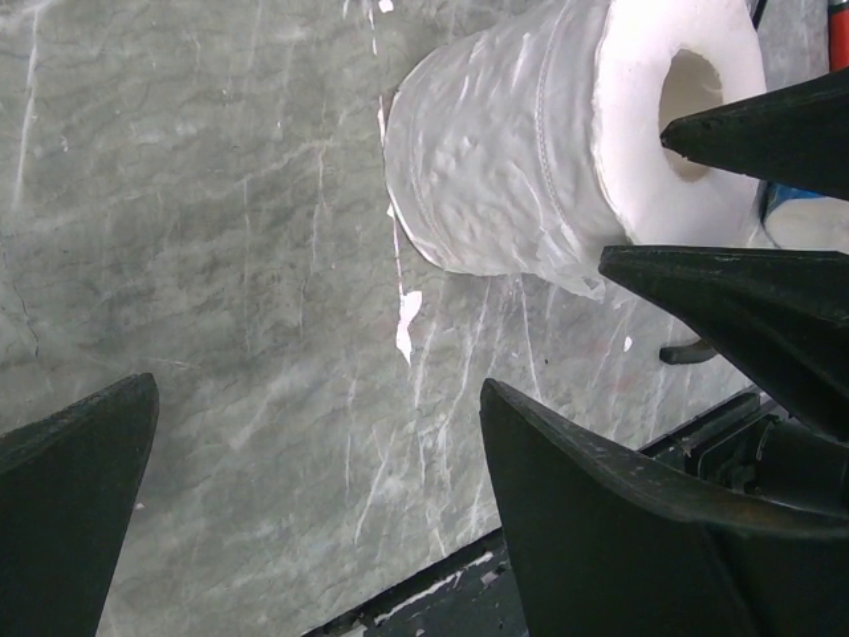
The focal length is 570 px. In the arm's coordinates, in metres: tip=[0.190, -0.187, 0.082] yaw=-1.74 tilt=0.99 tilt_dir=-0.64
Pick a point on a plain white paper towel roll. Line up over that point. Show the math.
Plain white paper towel roll: pixel (533, 175)
Where the gripper would land: (210, 361)
Error right in the picture ~ 0.075 m
Error up in the picture ~ 0.062 m
Picture right, in the arm's axes = (cos(yaw), sin(yaw)) = (cos(-1.74), sin(-1.74)) = (-0.168, -0.986)
Picture up, in the arm's axes = (-sin(yaw), cos(yaw)) = (0.986, -0.168)
Move = error right * picture right + error up * picture up = 0.075 * (-0.168, -0.986) + 0.062 * (0.986, -0.168) = (0.049, -0.084) m
New position = tip + move = (0.190, -0.187) + (0.049, -0.084) = (0.239, -0.271) m
Length of the move = sqrt(0.049**2 + (-0.084)**2) = 0.097 m
Lined up before moving (within 0.02 m)? 0.097 >= 0.02, so no
